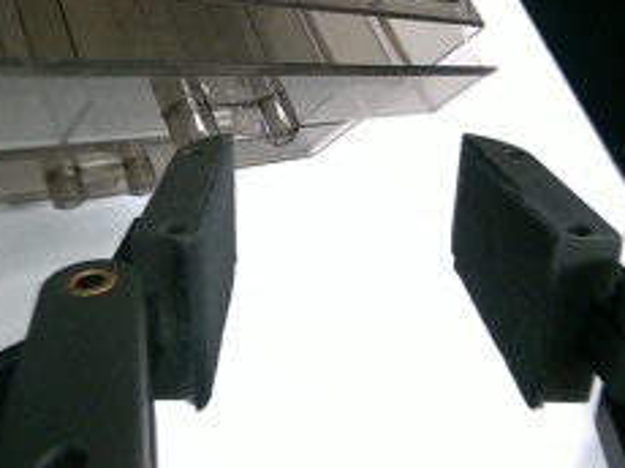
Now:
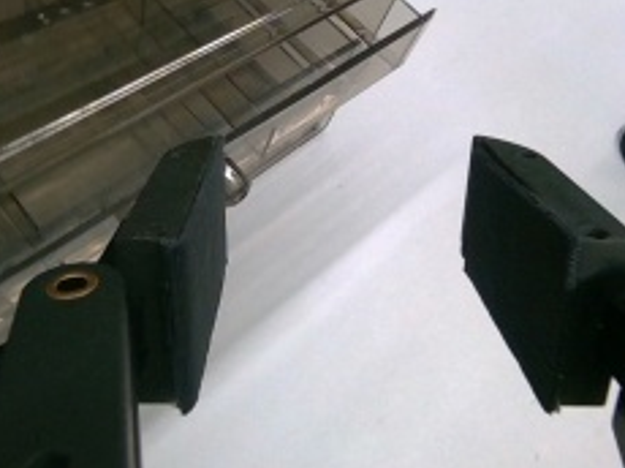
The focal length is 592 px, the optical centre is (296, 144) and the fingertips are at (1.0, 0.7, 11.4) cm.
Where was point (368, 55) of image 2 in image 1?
[404, 73]
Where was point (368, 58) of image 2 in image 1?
[402, 76]
